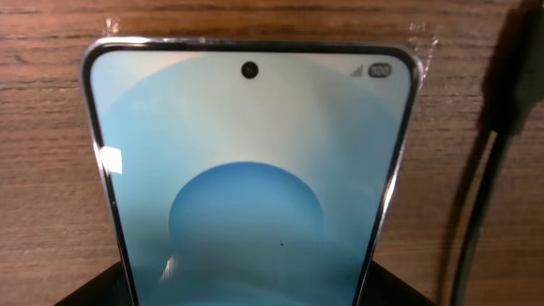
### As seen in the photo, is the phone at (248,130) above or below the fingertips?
above

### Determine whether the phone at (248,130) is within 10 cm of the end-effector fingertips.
yes

